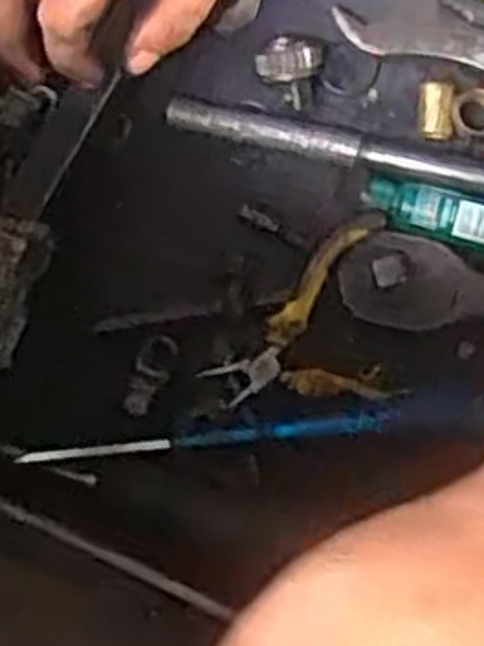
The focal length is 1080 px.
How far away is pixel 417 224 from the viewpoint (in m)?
0.491

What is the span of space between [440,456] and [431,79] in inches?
6.90

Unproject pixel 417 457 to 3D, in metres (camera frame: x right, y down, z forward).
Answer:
(0.079, 0.060, 0.490)

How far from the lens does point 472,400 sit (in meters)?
0.489

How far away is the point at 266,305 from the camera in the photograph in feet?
1.636

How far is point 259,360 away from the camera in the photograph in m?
0.496

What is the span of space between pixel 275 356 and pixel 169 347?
5.0 cm

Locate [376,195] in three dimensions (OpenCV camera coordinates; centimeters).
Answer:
(6.3, -5.9, 49.5)

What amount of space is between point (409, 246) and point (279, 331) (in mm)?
71

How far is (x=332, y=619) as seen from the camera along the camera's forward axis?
0.157 metres

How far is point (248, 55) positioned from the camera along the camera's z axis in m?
0.517

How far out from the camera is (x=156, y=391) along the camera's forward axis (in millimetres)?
503

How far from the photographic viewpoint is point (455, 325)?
1.614ft

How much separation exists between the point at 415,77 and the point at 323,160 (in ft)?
0.220

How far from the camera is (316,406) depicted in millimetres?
487

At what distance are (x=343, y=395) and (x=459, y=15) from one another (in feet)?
0.631

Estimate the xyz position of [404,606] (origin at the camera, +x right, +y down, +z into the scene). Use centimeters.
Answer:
(2.3, 3.9, 15.6)

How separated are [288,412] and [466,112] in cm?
16.5
